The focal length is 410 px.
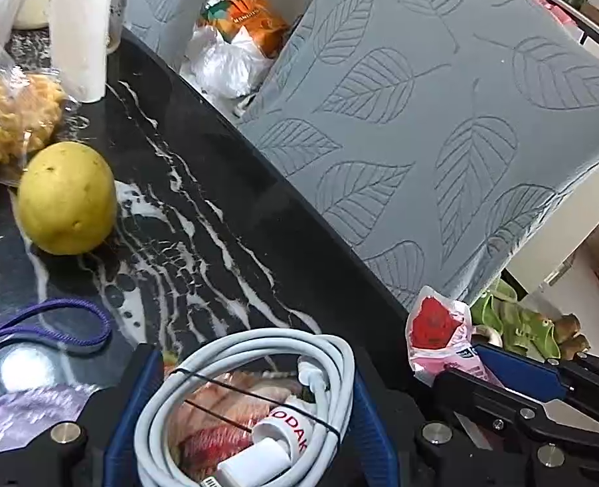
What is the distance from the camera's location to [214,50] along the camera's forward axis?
5.085ft

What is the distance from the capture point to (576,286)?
175.6cm

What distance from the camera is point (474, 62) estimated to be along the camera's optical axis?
15.84 inches

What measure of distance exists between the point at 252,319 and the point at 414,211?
297 mm

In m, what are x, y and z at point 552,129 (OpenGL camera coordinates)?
(0.266, 0.117, -0.354)

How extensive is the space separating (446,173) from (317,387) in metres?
0.380

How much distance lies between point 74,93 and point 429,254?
15.25 inches

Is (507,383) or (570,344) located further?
(570,344)

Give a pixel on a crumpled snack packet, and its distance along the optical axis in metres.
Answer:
(212, 446), 0.114 metres

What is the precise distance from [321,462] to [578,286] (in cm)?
224.3

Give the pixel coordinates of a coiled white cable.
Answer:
(261, 346)

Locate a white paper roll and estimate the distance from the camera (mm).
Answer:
[82,17], 231 mm

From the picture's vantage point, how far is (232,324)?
20.1 centimetres

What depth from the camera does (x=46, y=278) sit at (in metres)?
0.179

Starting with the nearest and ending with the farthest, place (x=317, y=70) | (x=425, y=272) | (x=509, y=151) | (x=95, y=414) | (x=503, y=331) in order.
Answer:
(x=95, y=414) → (x=509, y=151) → (x=425, y=272) → (x=317, y=70) → (x=503, y=331)

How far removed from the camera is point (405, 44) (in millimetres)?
439

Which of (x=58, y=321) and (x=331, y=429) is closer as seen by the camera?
(x=331, y=429)

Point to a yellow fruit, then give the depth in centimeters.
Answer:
(67,206), 16.2 centimeters

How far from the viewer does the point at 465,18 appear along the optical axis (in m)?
0.407

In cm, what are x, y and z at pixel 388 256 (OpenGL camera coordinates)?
(10.3, -1.5, -46.5)

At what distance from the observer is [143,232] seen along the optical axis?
0.722 feet

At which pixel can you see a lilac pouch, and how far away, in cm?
(9,409), 10.6 cm

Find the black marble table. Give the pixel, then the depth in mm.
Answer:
(195, 250), 224 mm
